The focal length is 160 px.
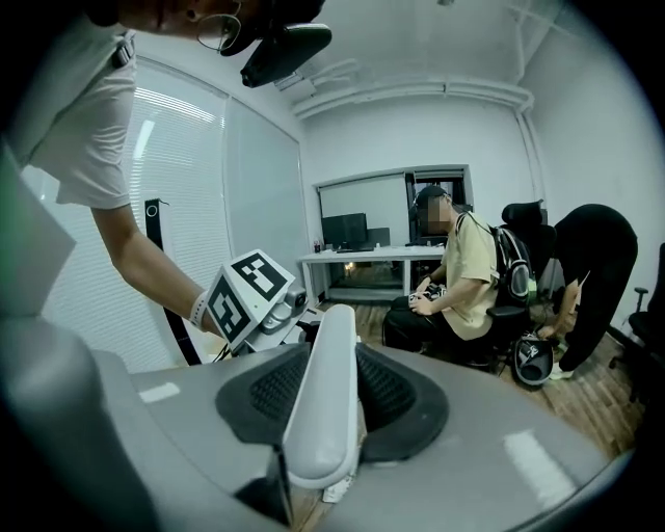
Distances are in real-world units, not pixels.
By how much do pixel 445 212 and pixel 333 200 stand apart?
184.7 centimetres

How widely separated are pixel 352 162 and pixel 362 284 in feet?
6.287

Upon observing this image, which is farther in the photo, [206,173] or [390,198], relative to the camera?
[390,198]

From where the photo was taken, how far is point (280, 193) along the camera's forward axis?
1.596 m

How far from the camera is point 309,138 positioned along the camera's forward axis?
2044 mm

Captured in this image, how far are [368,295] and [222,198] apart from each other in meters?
2.096

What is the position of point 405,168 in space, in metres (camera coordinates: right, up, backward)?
(0.974, 1.287, -1.743)

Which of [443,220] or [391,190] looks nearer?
[443,220]

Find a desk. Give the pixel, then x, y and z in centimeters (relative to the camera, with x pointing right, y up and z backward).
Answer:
(364, 256), at (33.5, 11.6, -156.1)

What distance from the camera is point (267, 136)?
1336 millimetres

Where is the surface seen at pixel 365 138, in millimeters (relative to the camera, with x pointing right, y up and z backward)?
(472, 1770, -1784)

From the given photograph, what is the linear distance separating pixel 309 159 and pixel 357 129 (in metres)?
0.840

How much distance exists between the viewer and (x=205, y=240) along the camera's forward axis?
878mm

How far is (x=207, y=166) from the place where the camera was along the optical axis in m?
0.828

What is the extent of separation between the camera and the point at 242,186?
113.9 cm

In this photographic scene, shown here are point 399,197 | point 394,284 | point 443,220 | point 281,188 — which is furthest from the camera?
point 394,284

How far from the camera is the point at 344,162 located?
1971mm

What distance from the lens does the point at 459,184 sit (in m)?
1.649
